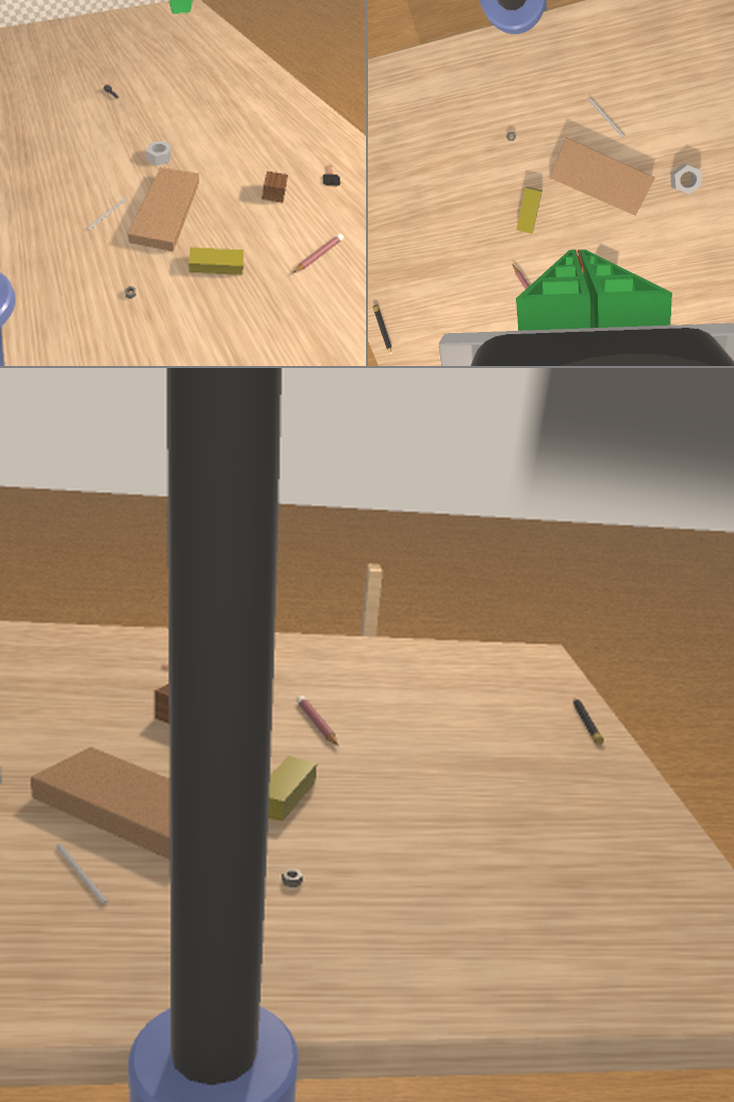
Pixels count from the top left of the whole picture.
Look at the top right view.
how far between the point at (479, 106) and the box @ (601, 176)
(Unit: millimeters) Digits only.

213

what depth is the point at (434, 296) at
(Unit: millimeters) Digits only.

504

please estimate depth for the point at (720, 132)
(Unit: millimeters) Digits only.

456

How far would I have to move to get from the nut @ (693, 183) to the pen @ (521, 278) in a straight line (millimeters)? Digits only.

311

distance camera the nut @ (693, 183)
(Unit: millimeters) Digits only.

453

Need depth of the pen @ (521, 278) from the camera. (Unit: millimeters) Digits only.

484

